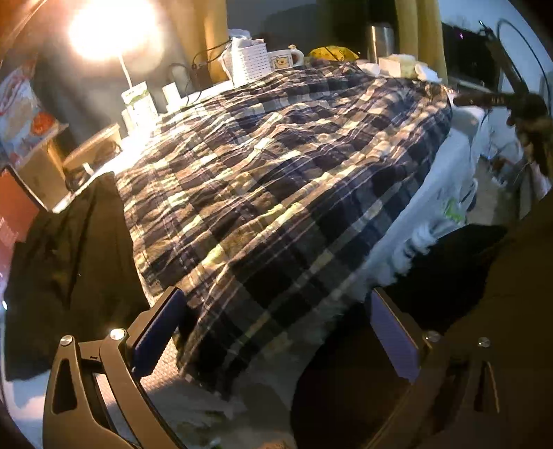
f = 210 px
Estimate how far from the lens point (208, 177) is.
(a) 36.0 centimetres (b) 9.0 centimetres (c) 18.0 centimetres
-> c
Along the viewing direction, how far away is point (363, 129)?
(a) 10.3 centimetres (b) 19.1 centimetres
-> b
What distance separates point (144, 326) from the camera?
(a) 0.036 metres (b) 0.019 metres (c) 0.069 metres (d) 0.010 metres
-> c
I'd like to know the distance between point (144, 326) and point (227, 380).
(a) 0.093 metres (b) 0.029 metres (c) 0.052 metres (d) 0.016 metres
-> c
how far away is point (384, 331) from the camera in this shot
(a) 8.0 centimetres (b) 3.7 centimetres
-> a
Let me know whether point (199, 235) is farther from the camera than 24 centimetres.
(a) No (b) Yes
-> a
